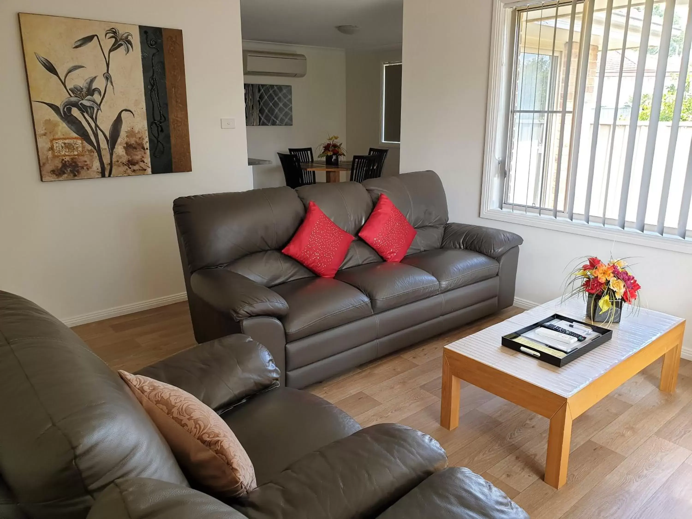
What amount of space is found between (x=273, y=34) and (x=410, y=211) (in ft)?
13.7

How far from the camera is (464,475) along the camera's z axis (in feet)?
4.24

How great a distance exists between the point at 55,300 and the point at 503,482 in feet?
10.2

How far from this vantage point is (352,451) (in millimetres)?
1336

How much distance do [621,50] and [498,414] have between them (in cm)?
235

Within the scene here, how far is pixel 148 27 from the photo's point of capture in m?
3.60

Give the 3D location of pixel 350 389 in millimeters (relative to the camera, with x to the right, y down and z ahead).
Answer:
(23, 700, 2789)

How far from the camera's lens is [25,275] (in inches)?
135

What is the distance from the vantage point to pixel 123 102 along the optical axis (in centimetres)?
358

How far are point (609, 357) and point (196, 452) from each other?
1826mm

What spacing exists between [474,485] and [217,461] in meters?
0.62

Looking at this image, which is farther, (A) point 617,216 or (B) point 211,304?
(A) point 617,216

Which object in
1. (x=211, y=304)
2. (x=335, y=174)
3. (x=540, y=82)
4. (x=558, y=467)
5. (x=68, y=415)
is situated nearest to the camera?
(x=68, y=415)

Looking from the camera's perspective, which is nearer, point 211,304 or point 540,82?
point 211,304

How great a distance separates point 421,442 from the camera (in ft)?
4.61

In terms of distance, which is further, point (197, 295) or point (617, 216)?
point (617, 216)

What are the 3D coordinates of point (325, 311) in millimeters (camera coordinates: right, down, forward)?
(-105, 272, 2697)

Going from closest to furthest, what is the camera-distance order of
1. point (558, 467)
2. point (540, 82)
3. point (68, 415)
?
point (68, 415) → point (558, 467) → point (540, 82)

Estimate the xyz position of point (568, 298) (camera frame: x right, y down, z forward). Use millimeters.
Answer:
(1277, 223, 2959)

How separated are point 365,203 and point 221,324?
1.46 meters

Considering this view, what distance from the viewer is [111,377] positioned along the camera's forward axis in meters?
1.19

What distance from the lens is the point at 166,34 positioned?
368 centimetres

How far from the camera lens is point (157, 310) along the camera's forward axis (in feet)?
13.0
